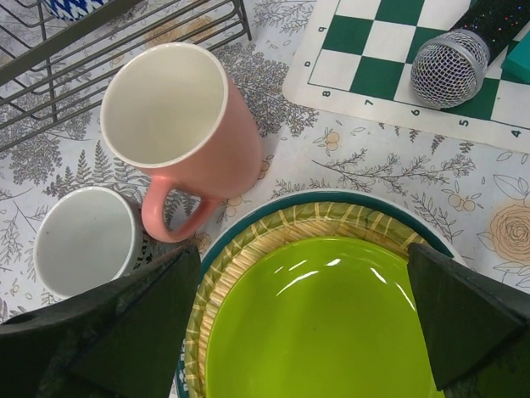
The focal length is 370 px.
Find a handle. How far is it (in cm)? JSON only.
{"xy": [162, 186], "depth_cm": 21.3}
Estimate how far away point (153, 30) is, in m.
0.369
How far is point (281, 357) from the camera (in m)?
0.232
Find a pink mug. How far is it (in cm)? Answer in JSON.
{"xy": [180, 129], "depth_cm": 27.2}
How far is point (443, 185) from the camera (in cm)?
27.0
